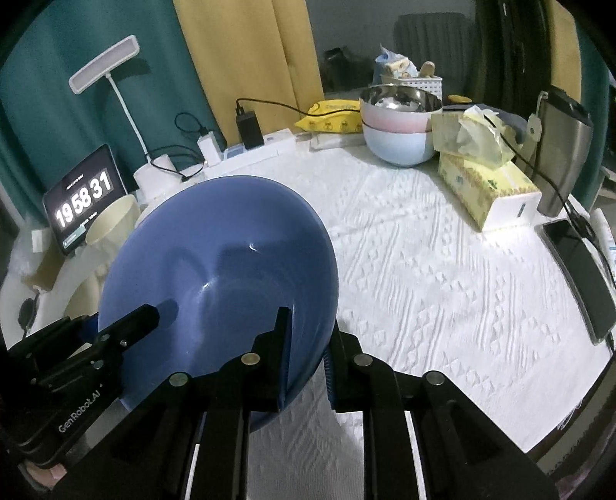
The actual distance between the surface at (162, 250) and the surface at (264, 394) is close to 15.5 centimetres.
The estimated depth of the surface at (222, 172) from the camera is 41.6 centimetres.
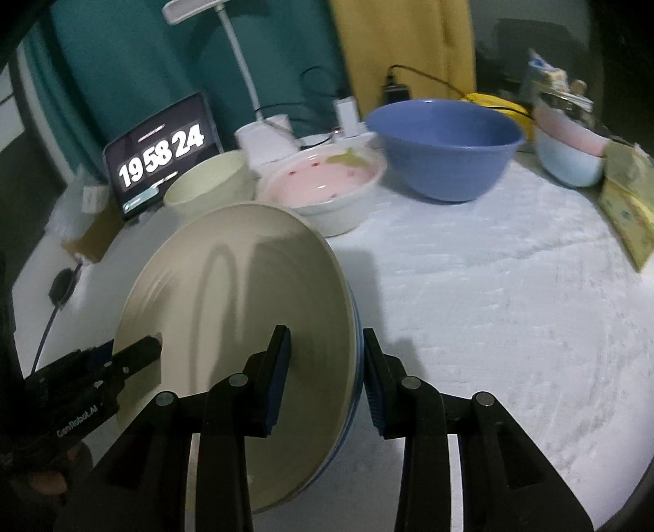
The actual distance between the surface at (349, 155) and the surface at (305, 337) is close to 20.6 centimetres.
The estimated depth of the surface at (504, 162) from the camera is 16.2 centimetres.
